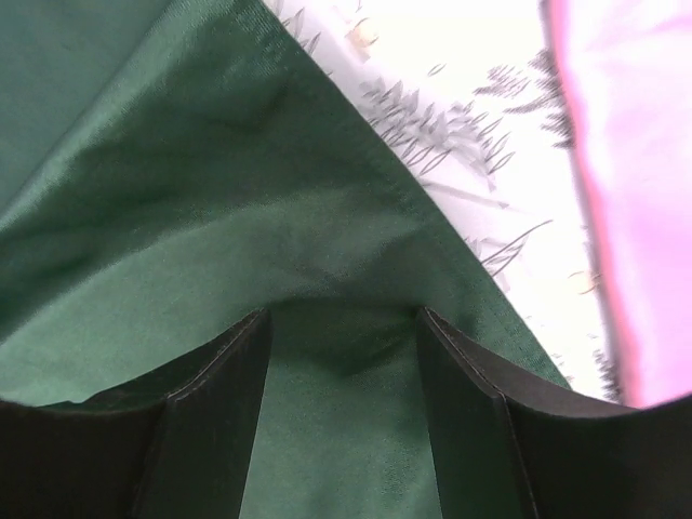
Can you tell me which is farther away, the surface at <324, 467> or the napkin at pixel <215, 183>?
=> the surface at <324, 467>
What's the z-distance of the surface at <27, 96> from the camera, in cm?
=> 15.1 centimetres
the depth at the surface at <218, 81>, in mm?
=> 137 millimetres
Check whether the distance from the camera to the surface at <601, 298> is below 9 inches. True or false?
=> true
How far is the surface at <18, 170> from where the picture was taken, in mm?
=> 160 millimetres
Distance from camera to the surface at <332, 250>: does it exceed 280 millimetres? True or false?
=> false
